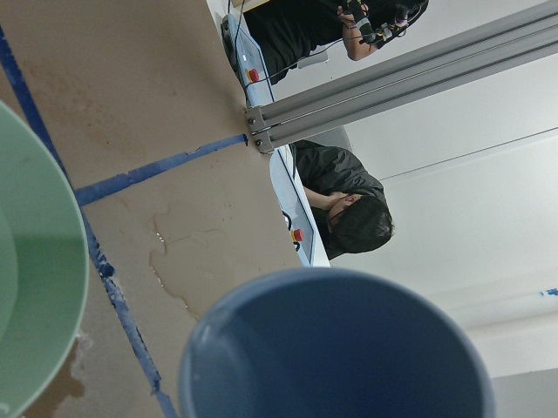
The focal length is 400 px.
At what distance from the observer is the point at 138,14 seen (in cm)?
36.7

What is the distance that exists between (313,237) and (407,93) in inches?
24.76

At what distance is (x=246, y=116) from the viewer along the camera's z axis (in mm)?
573

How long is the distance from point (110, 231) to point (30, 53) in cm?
11.2

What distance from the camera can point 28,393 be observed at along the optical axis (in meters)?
0.130

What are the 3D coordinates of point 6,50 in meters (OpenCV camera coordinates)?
(-0.146, -0.085, 0.215)

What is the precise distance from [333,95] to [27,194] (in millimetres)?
440

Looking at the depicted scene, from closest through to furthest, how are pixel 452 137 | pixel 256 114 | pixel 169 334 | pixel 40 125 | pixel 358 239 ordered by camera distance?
pixel 40 125 → pixel 169 334 → pixel 256 114 → pixel 358 239 → pixel 452 137

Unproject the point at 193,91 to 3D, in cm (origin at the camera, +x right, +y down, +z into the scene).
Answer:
(-9.4, -12.7, 43.9)

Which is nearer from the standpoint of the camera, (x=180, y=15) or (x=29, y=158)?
(x=29, y=158)

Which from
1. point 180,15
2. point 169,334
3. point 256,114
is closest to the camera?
point 169,334

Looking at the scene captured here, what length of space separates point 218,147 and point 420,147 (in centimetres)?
218.0

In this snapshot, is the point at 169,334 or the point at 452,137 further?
the point at 452,137

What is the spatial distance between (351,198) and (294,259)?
888mm

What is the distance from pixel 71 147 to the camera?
0.241 meters

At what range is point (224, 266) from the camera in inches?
15.32

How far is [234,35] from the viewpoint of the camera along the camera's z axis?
0.943 m

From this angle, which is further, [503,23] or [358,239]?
[358,239]

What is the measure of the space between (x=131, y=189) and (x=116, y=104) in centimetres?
6.6

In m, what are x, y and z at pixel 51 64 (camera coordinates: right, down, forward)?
(-0.138, -0.086, 0.243)

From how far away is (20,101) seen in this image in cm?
21.4

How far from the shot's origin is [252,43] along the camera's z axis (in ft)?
3.572

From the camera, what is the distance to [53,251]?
0.548 ft
